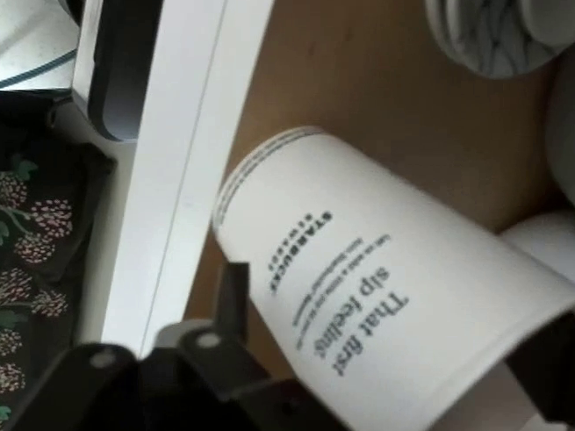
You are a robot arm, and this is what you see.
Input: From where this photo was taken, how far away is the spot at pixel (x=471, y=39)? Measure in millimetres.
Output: Estimated at 181 millimetres.
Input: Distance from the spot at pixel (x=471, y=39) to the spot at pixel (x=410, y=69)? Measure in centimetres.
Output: Close to 3.4 centimetres.
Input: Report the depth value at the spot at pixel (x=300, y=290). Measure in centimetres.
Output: I'd estimate 16.5 centimetres.
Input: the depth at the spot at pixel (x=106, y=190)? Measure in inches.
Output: About 43.6 inches from the camera.
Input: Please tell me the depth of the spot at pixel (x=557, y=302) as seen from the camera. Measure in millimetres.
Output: It's 138 millimetres away.
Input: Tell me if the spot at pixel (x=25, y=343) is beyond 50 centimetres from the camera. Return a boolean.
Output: True
